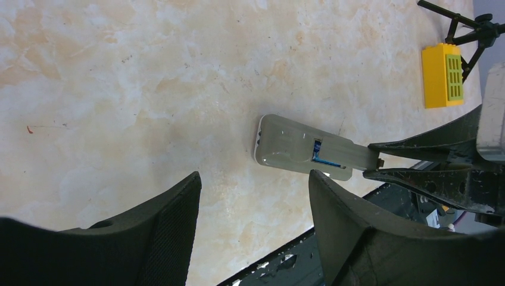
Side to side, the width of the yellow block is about 6.5 cm.
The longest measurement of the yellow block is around 10.1 cm.
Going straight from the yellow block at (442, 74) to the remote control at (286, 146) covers 33.0 cm.
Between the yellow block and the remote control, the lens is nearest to the remote control.
